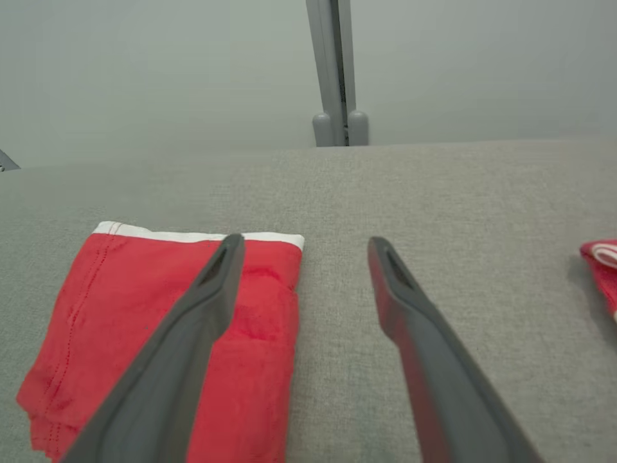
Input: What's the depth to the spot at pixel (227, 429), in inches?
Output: 6.0 in
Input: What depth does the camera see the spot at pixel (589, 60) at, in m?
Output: 0.461 m
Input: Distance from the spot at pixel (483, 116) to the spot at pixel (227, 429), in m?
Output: 0.628 m
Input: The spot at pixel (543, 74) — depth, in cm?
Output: 49.0 cm
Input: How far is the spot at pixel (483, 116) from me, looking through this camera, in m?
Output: 0.566 m
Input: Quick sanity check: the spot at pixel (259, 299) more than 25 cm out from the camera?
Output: nope
